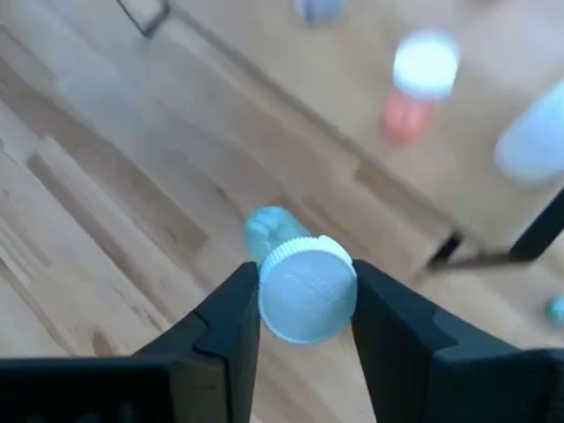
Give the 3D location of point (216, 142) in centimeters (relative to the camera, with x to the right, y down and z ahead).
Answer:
(-6.9, -7.2, 39.9)

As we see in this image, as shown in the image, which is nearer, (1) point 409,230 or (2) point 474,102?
(2) point 474,102

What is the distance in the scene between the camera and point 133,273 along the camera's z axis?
15.09 inches

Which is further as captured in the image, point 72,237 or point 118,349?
point 72,237

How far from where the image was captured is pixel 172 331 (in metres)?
0.065

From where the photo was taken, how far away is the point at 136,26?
43.9cm

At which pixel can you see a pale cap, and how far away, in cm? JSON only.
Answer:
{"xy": [295, 280], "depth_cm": 9.3}

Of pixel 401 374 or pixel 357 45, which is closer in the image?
pixel 401 374

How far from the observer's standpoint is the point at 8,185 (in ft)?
1.388

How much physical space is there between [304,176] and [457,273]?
6.52 inches

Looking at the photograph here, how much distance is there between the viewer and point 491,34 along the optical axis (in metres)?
0.226

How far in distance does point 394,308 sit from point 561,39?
230 millimetres

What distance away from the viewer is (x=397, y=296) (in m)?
0.081

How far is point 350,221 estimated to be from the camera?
0.366 meters

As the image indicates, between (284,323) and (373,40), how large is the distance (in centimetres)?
20.2

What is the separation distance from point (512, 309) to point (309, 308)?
1.025 feet

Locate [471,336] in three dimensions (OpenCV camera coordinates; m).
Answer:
(0.032, 0.021, 0.064)

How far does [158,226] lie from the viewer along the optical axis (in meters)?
0.389
